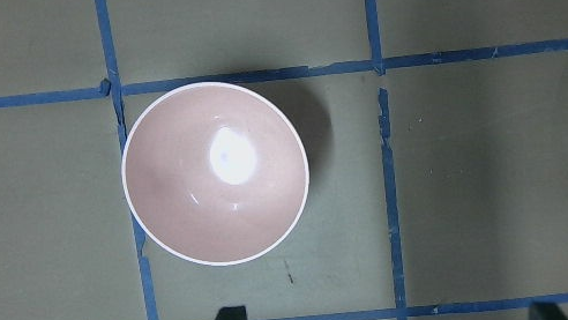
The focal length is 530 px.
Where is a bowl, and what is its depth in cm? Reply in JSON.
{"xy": [216, 172], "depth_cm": 48.8}
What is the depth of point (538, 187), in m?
0.49
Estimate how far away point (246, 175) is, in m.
0.49
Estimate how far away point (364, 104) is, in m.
0.48
